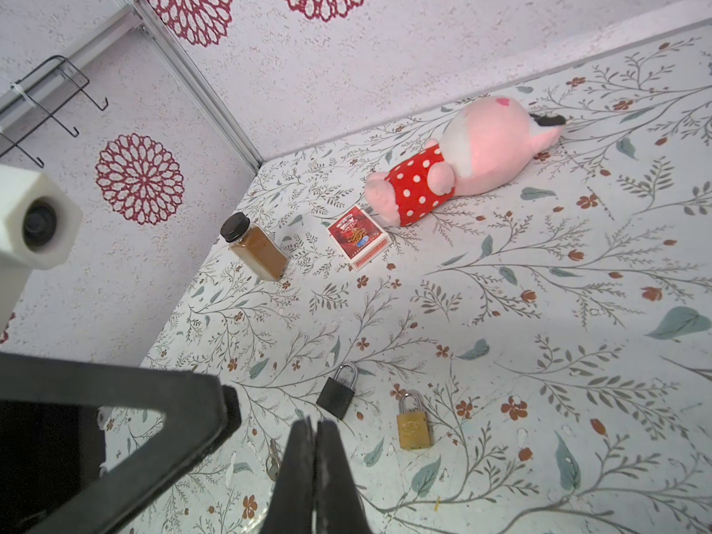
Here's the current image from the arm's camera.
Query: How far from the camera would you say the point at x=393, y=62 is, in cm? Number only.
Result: 55.5
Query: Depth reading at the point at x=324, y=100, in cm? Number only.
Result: 64.4
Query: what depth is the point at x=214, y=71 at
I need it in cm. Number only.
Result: 65.5
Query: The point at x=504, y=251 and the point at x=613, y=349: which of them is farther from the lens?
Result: point at x=504, y=251
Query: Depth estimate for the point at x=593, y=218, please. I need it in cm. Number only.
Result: 32.3
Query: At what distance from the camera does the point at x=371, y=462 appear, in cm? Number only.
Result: 28.2
